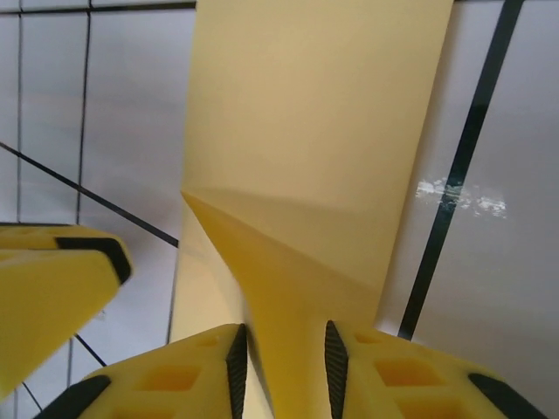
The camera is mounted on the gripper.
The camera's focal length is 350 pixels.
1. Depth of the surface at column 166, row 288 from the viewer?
Looks like 6.5 inches.
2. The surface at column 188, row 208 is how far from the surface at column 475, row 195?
I'd say 4.3 inches.
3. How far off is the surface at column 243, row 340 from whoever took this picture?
Maybe 3.5 inches.
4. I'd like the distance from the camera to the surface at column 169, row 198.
Roughly 6.2 inches.
